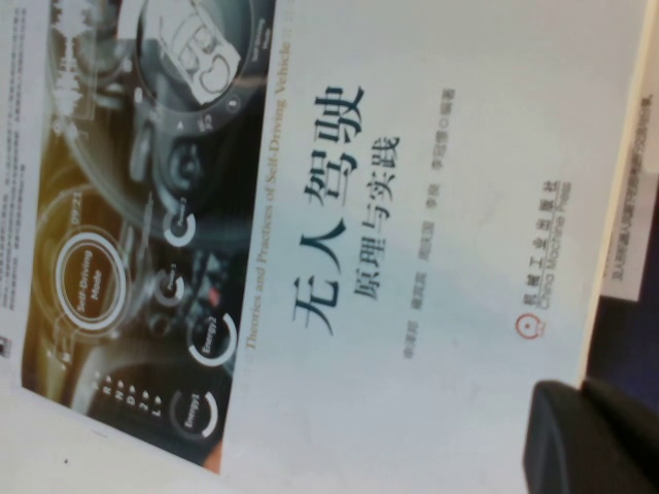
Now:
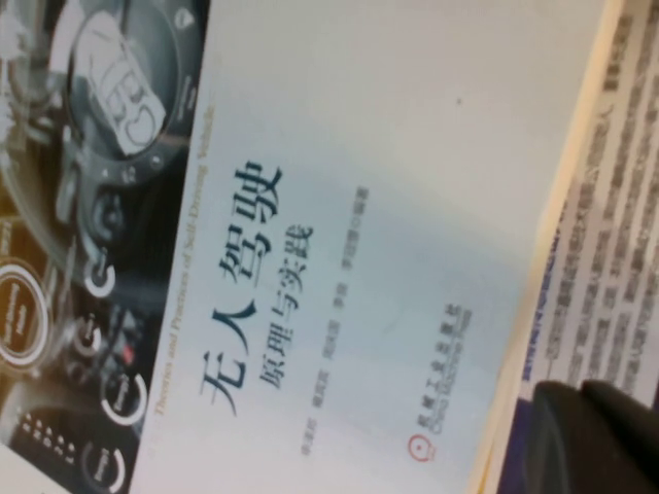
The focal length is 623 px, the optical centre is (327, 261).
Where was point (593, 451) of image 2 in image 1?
on the gripper
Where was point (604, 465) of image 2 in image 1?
on the gripper
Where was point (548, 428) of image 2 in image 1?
on the gripper
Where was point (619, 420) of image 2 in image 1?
on the gripper
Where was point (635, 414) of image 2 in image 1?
on the gripper
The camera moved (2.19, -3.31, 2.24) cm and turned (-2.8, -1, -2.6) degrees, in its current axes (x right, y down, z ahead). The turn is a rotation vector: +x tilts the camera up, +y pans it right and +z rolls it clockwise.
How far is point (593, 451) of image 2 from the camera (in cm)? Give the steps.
In image 1: it moves with the camera, so can't triangulate
Depth by eye ≈ 8.9 cm
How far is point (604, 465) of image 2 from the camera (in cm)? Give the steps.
In image 1: it moves with the camera, so can't triangulate
Depth by eye ≈ 8.6 cm
